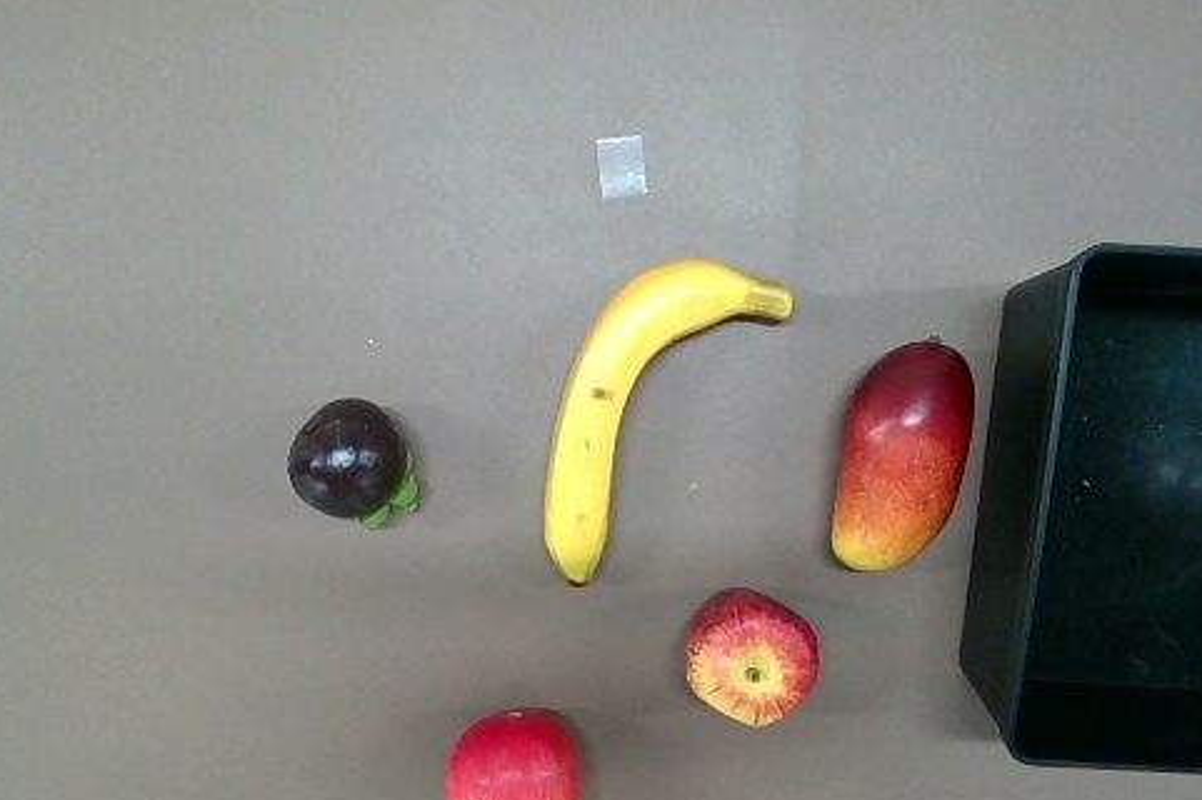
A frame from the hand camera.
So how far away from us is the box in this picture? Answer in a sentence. The box sits 544 millimeters from the camera.
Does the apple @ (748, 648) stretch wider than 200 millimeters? No
